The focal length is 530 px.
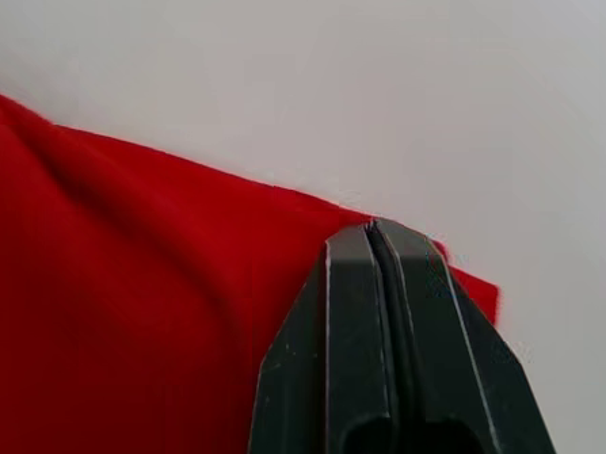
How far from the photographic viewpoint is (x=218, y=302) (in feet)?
0.289

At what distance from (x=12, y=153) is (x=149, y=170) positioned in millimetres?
22

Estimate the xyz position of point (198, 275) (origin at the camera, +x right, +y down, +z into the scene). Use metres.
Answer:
(-0.017, 0.008, 0.089)

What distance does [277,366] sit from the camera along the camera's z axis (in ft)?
0.206

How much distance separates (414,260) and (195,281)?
37 millimetres

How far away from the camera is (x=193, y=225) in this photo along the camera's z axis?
92mm

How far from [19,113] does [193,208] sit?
33mm

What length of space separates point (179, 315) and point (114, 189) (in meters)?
0.024

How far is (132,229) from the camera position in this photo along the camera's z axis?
9.0 cm

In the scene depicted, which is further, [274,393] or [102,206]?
[102,206]

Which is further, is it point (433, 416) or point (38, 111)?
point (38, 111)

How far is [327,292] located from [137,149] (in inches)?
2.07

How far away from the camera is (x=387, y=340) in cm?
6.3

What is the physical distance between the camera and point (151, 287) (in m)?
0.088

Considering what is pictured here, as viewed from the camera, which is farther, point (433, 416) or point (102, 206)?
point (102, 206)

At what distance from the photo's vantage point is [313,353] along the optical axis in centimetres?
6.4

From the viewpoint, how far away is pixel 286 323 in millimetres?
69

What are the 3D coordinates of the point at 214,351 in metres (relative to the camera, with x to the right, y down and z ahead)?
(-0.014, 0.019, 0.086)

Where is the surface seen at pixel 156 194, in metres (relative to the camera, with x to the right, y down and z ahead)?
(-0.025, -0.006, 0.093)

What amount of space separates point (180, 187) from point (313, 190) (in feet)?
0.088

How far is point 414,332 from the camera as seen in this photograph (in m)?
0.062
